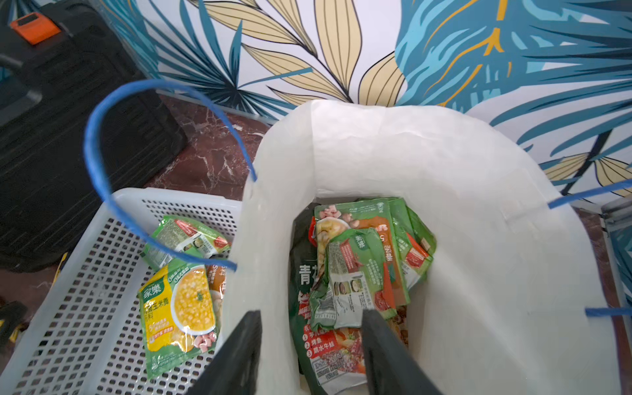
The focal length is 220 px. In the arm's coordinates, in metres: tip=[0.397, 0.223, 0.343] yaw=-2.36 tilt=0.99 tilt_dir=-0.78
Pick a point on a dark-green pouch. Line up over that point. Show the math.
Dark-green pouch: at (301, 273)
Where the gripper would land: (313, 330)
Offset right in the picture ≈ -0.020 m
Offset up in the picture ≈ 0.069 m
Picture right, in the arm's axes = (cos(yaw), sin(yaw)) = (cos(-2.36), sin(-2.36)) = (-0.710, -0.704)
Picture up, in the arm's axes = (-sin(yaw), cos(yaw)) = (0.704, -0.710)
Move = offset right · picture right + offset up · picture up = -0.020 · (-0.710, -0.704) + 0.069 · (0.704, -0.710) = (0.063, -0.035) m
Target = tip + move = (0.397, 0.223) + (0.063, -0.035) = (0.460, 0.188) m
Distance to move = √(0.063² + (-0.035)²) = 0.072 m
Lined up before moving (within 0.02 m)? 0.072 ≥ 0.02, so no
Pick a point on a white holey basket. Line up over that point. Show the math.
White holey basket: at (85, 273)
Where the gripper would land: (313, 330)
Offset right in the picture ≈ -0.352 m
Offset up in the picture ≈ 0.067 m
Picture right, in the arm's axes = (cos(yaw), sin(yaw)) = (cos(-2.36), sin(-2.36)) = (-0.710, -0.704)
Picture up, in the arm's axes = (-sin(yaw), cos(yaw)) = (0.704, -0.710)
Move = offset right · picture right + offset up · picture up = -0.352 · (-0.710, -0.704) + 0.067 · (0.704, -0.710) = (0.297, 0.200) m
Target = tip + move = (0.397, 0.223) + (0.297, 0.200) = (0.694, 0.423) m
Distance to move = √(0.297² + 0.200²) = 0.358 m
Lined up before moving (within 0.02 m)? 0.358 ≥ 0.02, so no
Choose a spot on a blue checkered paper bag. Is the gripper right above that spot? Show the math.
Blue checkered paper bag: at (478, 205)
Where the gripper would land: (313, 330)
Offset right in the picture ≈ 0.182 m
Offset up in the picture ≈ 0.111 m
Picture right, in the arm's axes = (cos(yaw), sin(yaw)) = (cos(-2.36), sin(-2.36)) = (-0.710, -0.704)
Picture up, in the arm's axes = (-sin(yaw), cos(yaw)) = (0.704, -0.710)
Move = offset right · picture right + offset up · picture up = 0.182 · (-0.710, -0.704) + 0.111 · (0.704, -0.710) = (-0.051, -0.207) m
Target = tip + move = (0.397, 0.223) + (-0.051, -0.207) = (0.346, 0.016) m
Distance to move = √((-0.051)² + (-0.207)²) = 0.213 m
Lined up (within 0.02 m)? 0.213 ≥ 0.02, so no
